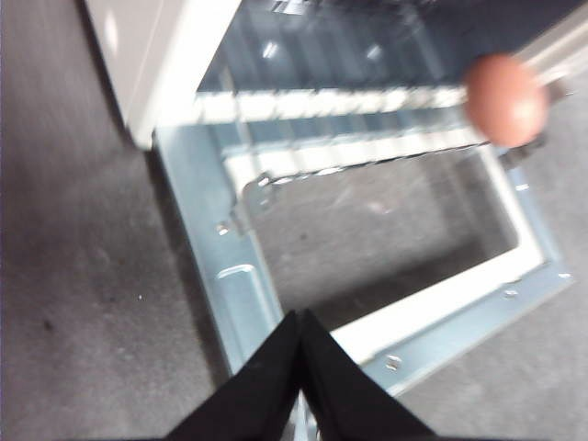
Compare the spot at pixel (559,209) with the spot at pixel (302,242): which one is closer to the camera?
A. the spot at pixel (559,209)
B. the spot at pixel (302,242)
B

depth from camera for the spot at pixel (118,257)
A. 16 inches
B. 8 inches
B

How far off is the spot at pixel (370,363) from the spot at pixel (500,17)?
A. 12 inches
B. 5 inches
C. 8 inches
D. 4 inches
A

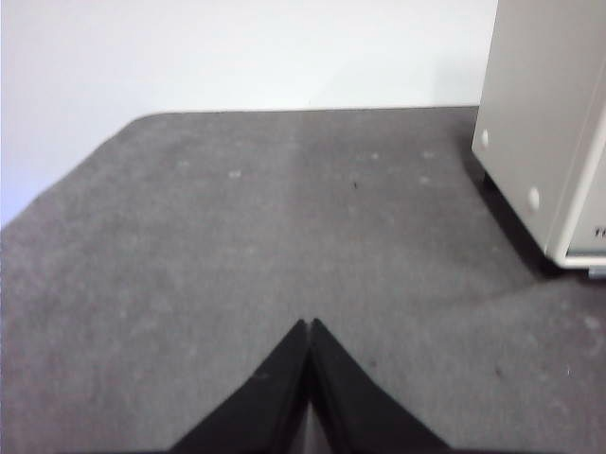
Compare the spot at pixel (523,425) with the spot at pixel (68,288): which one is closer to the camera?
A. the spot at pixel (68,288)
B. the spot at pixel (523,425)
B

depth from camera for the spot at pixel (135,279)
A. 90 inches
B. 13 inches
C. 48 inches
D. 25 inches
B

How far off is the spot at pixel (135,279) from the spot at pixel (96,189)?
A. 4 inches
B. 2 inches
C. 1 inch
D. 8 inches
D

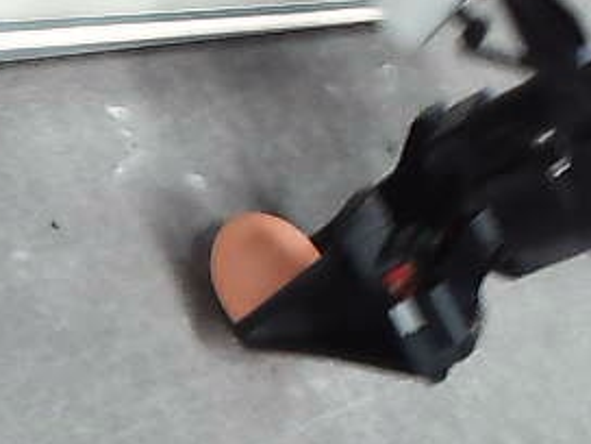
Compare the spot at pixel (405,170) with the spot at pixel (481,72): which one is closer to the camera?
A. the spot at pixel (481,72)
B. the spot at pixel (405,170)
B

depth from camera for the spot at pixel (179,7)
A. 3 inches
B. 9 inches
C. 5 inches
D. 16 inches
D

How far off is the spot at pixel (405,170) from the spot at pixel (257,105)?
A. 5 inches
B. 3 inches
A

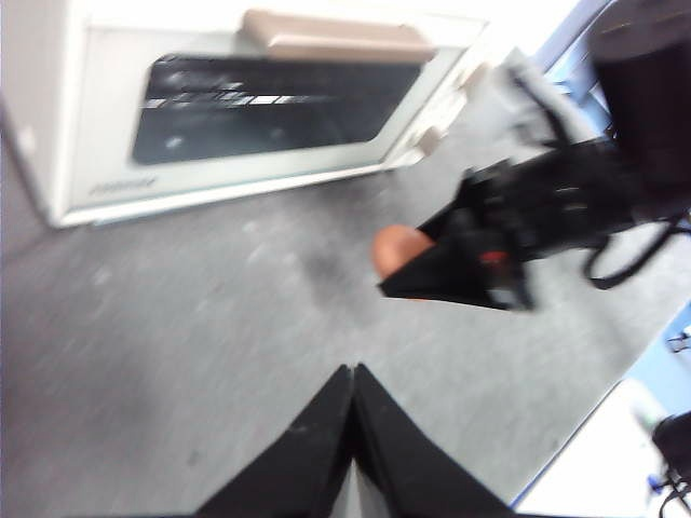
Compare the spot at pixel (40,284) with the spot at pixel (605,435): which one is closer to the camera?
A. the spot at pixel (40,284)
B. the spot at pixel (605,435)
A

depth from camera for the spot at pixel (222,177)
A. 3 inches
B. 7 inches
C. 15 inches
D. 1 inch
C

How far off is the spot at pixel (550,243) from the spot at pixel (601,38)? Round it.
4 inches

